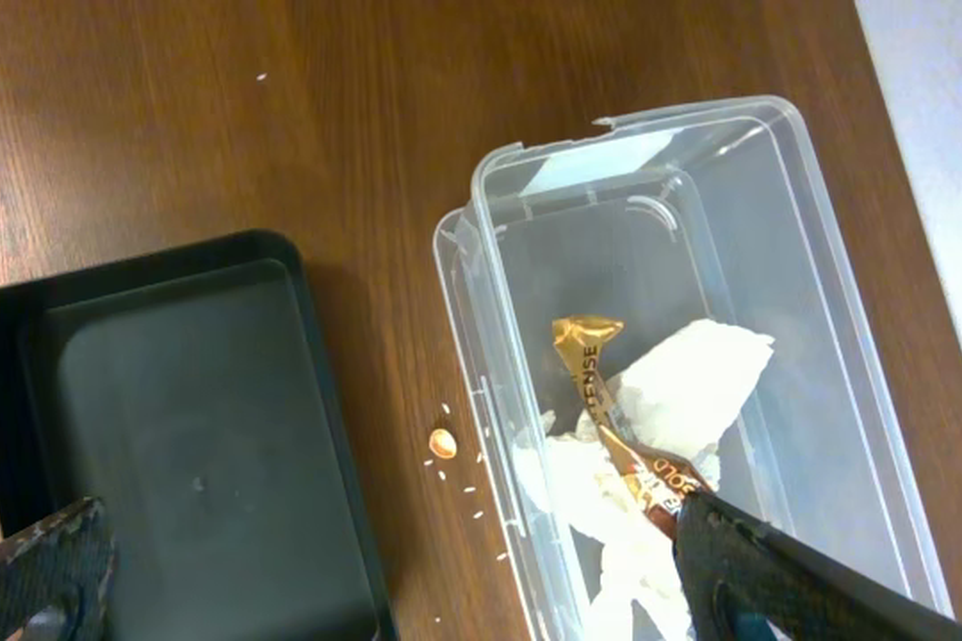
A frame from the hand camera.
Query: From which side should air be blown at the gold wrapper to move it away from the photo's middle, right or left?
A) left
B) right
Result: A
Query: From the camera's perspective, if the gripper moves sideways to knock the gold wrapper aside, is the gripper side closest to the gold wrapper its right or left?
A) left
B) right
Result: B
